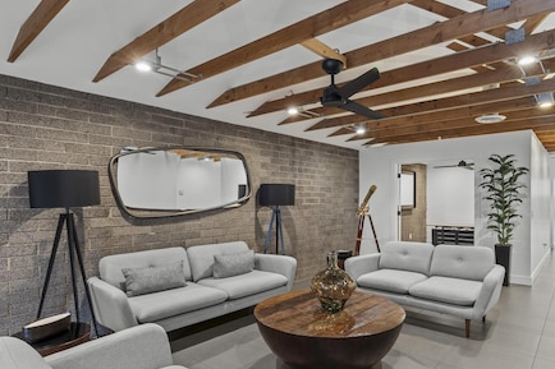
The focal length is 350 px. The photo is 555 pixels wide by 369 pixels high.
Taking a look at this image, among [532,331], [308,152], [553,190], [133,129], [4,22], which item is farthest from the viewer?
[553,190]

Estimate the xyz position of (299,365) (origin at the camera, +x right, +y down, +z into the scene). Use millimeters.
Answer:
(173, 1337, 2536)

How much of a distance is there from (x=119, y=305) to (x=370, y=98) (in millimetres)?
3487

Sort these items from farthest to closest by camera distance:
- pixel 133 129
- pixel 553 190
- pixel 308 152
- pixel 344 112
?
pixel 553 190
pixel 308 152
pixel 344 112
pixel 133 129

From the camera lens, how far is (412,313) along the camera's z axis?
4.04m

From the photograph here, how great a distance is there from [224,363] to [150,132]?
107 inches

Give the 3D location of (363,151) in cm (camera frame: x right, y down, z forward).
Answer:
(186, -69, 742)

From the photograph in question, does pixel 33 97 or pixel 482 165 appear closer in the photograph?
pixel 33 97

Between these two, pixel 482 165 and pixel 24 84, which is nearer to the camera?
pixel 24 84

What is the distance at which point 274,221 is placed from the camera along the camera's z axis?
18.3ft

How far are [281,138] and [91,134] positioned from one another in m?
2.81

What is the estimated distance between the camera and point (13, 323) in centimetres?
325

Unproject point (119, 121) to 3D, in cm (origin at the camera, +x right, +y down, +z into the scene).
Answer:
(-170, -67, 406)

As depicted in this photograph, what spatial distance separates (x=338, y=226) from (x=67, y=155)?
187 inches

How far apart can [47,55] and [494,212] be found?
20.3 feet

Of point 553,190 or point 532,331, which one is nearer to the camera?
point 532,331

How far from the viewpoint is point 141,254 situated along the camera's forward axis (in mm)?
3882

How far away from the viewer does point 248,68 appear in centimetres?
387

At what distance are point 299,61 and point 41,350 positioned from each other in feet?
10.5

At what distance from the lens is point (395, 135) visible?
6.36 meters

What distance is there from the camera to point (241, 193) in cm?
517

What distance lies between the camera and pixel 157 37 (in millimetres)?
2779

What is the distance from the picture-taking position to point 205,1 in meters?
2.40
